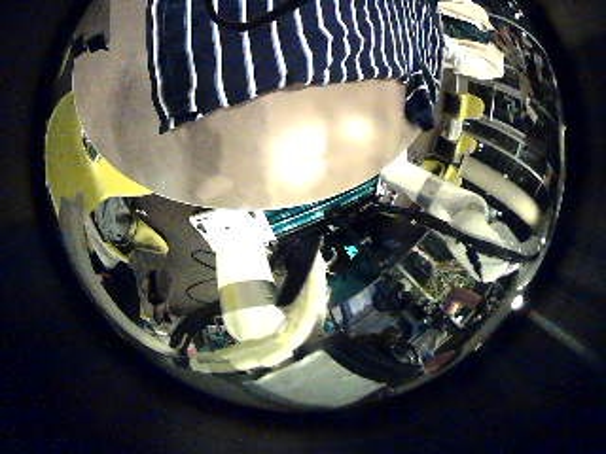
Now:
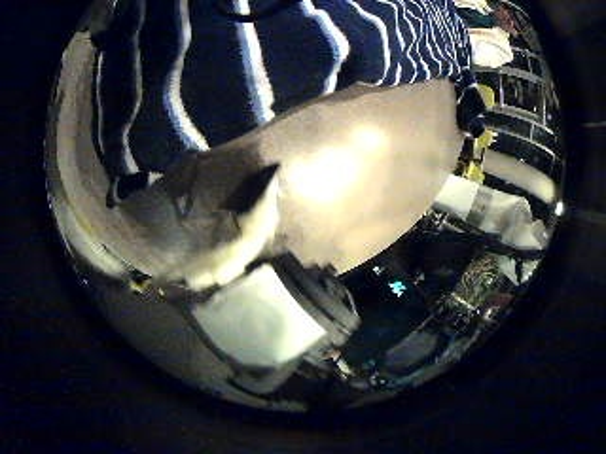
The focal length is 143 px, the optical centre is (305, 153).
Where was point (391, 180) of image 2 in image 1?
[324, 140]
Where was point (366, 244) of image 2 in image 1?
[309, 185]
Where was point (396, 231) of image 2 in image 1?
[337, 185]
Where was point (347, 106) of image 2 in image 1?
[293, 94]
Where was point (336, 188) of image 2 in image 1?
[285, 135]
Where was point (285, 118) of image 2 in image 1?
[261, 97]
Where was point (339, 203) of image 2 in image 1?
[287, 145]
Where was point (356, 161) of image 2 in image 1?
[297, 123]
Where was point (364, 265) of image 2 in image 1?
[322, 223]
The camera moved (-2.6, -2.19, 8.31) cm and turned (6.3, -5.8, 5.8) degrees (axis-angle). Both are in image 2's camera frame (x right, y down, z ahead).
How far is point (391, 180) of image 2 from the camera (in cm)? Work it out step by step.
Match in image 1: (324, 140)
Lens distortion: too large to triangulate
Estimated depth ~ 10.4 cm
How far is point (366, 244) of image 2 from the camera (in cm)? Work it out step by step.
Match in image 1: (309, 185)
Lens distortion: too large to triangulate
Estimated depth ~ 11.7 cm
